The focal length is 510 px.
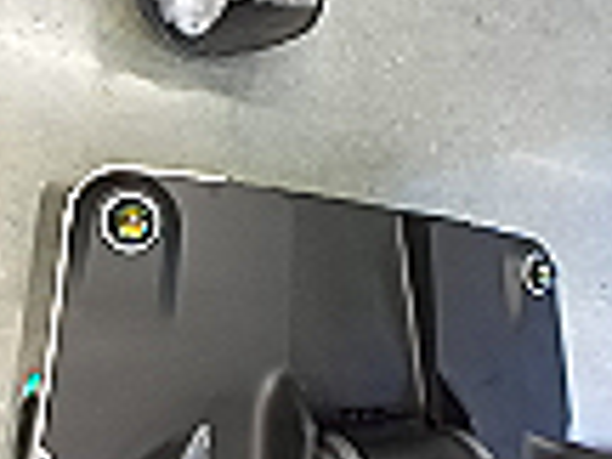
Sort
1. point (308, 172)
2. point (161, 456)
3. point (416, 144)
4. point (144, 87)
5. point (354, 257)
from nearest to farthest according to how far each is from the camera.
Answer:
point (161, 456) < point (354, 257) < point (144, 87) < point (308, 172) < point (416, 144)

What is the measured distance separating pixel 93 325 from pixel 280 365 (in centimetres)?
18.1

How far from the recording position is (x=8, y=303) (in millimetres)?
673

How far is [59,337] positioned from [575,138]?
1260 millimetres

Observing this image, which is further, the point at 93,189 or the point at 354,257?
the point at 354,257

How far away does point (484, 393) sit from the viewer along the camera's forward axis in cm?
64.4

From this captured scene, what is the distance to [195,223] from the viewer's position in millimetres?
496

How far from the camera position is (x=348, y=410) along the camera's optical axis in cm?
57.3

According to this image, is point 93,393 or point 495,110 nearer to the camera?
point 93,393

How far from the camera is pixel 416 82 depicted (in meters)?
1.046

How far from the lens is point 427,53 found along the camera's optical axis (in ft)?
3.493

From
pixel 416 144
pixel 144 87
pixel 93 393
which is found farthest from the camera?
pixel 416 144

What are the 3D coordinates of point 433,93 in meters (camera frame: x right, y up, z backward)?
(0.260, 0.280, -1.067)

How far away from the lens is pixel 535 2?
124.8cm

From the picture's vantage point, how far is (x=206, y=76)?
815 millimetres

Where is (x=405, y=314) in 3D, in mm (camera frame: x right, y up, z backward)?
(123, -106, -650)

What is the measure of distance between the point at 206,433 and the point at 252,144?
1.656 feet

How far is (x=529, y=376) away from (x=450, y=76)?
0.654 m

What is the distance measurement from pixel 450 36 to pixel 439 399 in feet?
2.609

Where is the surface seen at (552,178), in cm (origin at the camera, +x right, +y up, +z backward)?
(57.6, 12.0, -123.8)

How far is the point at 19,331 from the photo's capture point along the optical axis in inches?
26.47

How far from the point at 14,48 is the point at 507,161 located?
97.9 cm

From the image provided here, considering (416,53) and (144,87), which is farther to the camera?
(416,53)
